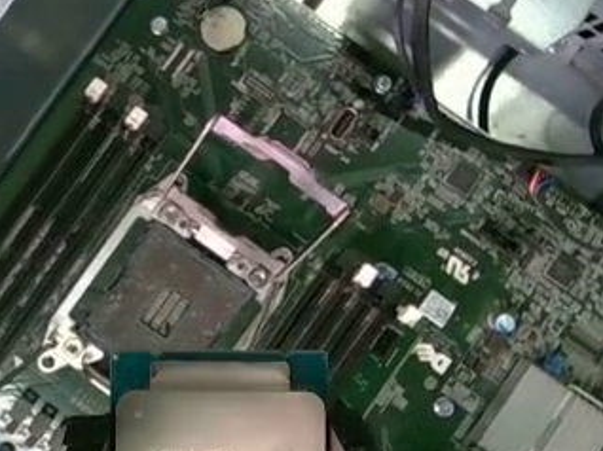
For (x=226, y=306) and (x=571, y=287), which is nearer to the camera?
(x=226, y=306)

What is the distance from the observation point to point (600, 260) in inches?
13.88

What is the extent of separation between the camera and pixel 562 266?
349 mm

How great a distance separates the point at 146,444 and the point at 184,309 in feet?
0.562

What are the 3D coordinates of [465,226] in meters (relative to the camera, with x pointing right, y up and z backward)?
(0.069, 0.000, -0.343)

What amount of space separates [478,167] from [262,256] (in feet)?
0.340

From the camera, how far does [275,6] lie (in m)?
0.326

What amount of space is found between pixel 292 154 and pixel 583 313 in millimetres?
142

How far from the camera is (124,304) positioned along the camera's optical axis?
317 mm

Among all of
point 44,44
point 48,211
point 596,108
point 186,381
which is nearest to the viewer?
point 186,381

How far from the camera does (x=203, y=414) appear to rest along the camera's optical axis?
0.153m

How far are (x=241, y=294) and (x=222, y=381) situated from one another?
16.5cm

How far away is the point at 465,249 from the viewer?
343mm

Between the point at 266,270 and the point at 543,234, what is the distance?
12.2 centimetres

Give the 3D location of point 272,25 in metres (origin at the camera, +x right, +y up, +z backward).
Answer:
(-0.013, 0.088, -0.326)

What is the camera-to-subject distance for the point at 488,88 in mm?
345

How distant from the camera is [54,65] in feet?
0.907

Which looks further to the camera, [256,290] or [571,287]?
[571,287]

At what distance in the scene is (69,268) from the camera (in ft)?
1.027

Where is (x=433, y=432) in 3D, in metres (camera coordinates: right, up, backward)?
(0.054, -0.087, -0.343)

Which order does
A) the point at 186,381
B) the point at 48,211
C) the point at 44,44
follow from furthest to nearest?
the point at 48,211 > the point at 44,44 > the point at 186,381

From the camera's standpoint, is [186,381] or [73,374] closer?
[186,381]
